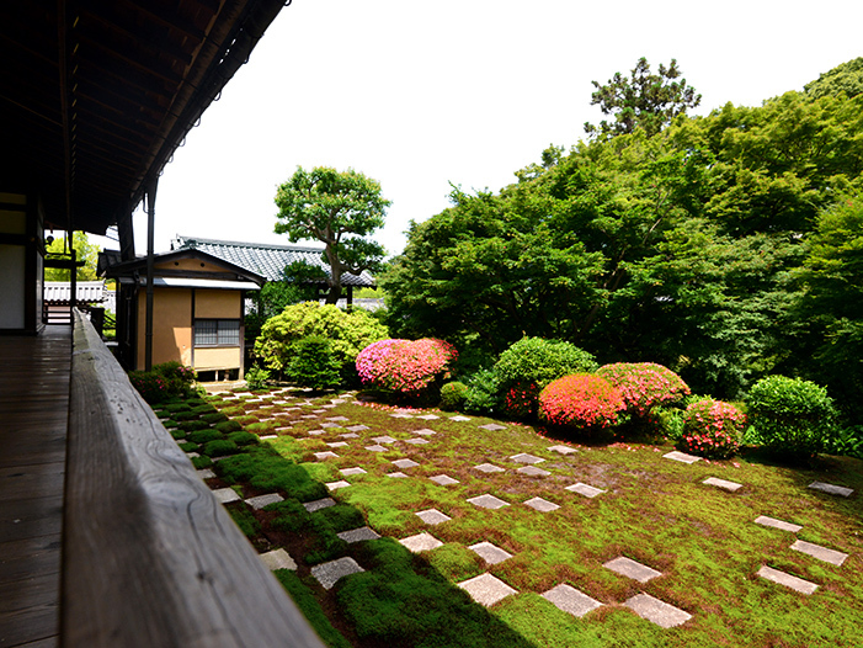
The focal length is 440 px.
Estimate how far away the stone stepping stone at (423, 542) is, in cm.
377.9
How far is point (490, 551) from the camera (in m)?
3.65
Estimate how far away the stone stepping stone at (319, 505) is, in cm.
449.6
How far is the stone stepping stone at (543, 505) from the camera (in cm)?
469.5
